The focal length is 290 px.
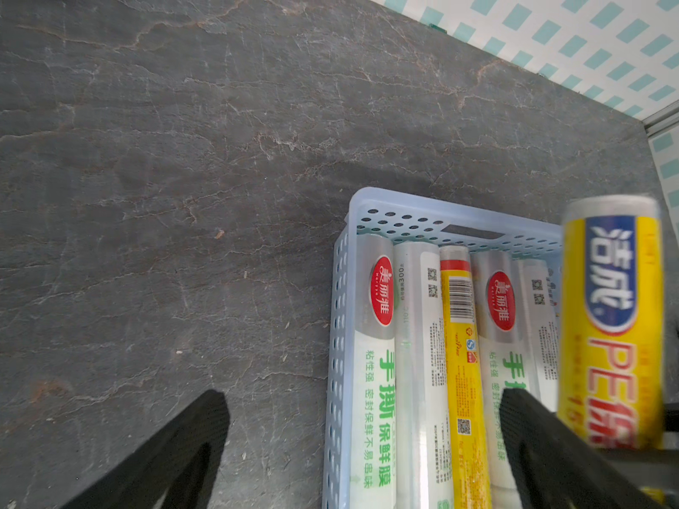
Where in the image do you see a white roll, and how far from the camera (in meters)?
(378,352), 0.215 meters

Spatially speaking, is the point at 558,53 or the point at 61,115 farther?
the point at 558,53

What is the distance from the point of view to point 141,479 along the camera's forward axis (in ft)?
0.22

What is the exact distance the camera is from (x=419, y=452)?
21.1 centimetres

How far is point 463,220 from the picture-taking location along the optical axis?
236mm

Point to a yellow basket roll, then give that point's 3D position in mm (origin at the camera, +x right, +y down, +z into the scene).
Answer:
[461, 352], at (107, 80, 245)

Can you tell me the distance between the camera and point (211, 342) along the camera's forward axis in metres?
0.23

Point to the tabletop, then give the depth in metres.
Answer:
(169,176), 0.253 metres

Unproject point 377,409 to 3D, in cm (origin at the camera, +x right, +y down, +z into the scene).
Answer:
(2.8, 10.3, 20.5)

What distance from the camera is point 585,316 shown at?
0.445 feet

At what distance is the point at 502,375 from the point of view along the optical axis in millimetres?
245

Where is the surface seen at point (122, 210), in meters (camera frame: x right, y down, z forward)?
(-0.171, -0.033, 0.238)

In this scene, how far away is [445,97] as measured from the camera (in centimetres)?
37.3

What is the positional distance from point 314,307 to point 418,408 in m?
0.11

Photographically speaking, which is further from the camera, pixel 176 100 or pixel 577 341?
pixel 176 100

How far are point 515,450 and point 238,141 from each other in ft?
0.95

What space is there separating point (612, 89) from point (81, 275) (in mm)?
819

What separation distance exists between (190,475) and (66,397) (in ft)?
0.60

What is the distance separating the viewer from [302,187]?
0.932 feet

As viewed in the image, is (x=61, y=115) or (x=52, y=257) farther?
(x=61, y=115)

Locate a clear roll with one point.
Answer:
(415, 352)
